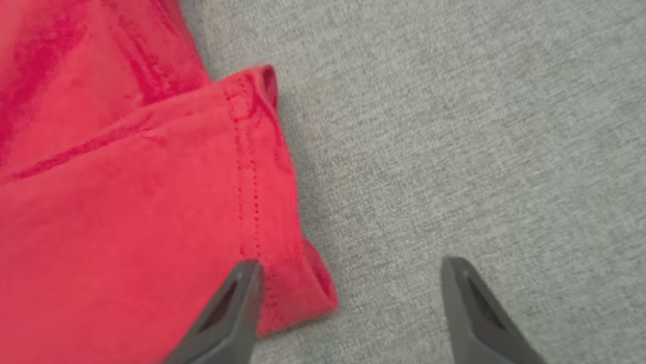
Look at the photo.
Depth of point <220, 48> from the viewer?

16.7 cm

What's the depth to point <83, 211>?

14.0 cm

Is point <28, 265> or is point <566, 303> the farther one from the camera?

point <28, 265>

Tell me if point <140, 216> is beyond 6 cm from the camera. (Y/N)

Y

Any idea how far point <83, 211> is from point <364, 218>?

8.7 cm

